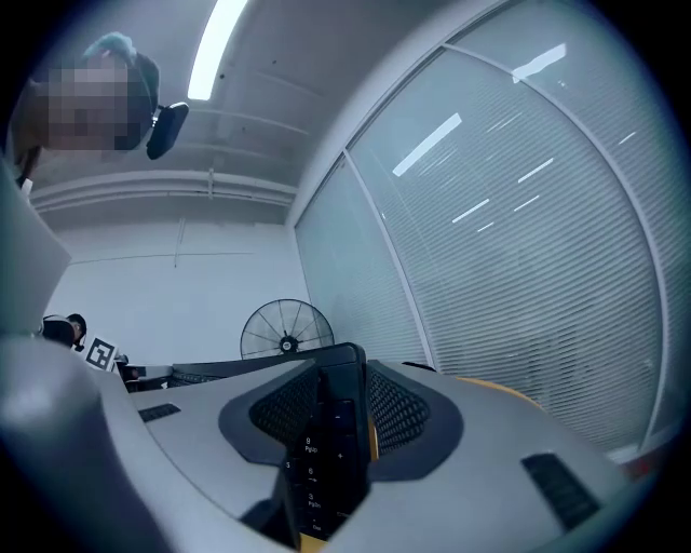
- the spot at (364, 295) to the spot at (471, 320) dist (mm): 604
- more remote of the spot at (232, 164) and the spot at (471, 320): spot at (232, 164)
- the spot at (416, 298) or the spot at (207, 301) farther away: spot at (207, 301)
